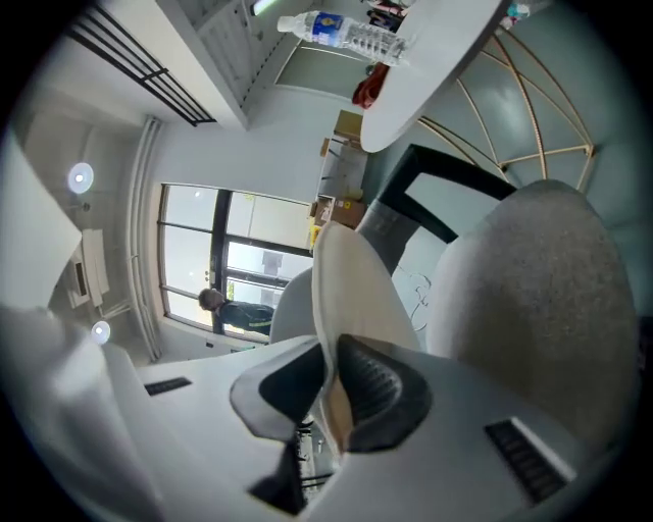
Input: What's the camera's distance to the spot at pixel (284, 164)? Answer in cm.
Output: The distance from the camera to the spot at pixel (284, 164) is 243.4 cm.
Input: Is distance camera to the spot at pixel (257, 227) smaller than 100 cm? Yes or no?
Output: No.
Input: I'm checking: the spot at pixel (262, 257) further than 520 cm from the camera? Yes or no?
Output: No.
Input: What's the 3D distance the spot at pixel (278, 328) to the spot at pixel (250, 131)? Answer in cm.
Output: Straight-line distance, the spot at pixel (278, 328) to the spot at pixel (250, 131): 341.9 cm.
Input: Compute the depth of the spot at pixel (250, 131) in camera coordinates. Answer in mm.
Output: The spot at pixel (250, 131) appears at a camera distance of 2166 mm.
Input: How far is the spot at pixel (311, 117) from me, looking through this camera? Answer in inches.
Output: The camera sees the spot at pixel (311, 117) at a depth of 90.3 in.
